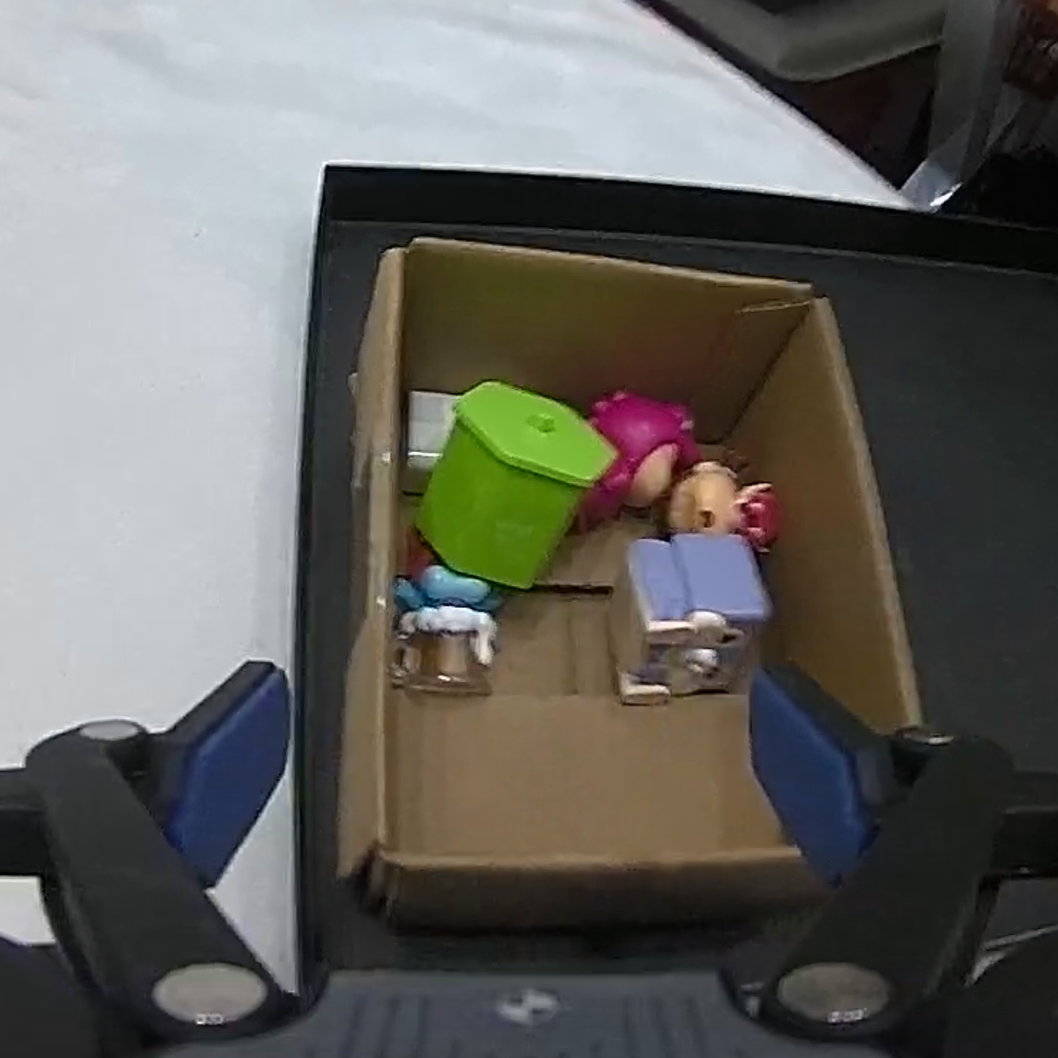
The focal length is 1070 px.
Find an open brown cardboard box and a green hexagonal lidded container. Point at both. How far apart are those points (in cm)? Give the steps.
Open brown cardboard box: pixel (872, 564), depth: about 31.6 cm
Green hexagonal lidded container: pixel (515, 485), depth: about 33.6 cm
Gap across the image: about 11.3 cm
Depth gap = 33.6 - 31.6 = 2.0 cm
Total distance = sqrt(gap across the image^2 + depth gap^2) = sqrt(11.3^2 + 2.0^2) = 11.5 cm
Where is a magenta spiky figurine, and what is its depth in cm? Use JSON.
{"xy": [651, 442], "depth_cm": 39.0}
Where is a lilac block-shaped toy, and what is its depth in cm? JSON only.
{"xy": [694, 599], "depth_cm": 34.2}
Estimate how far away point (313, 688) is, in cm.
35.8
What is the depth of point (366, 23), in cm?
58.7
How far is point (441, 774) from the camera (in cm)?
33.9
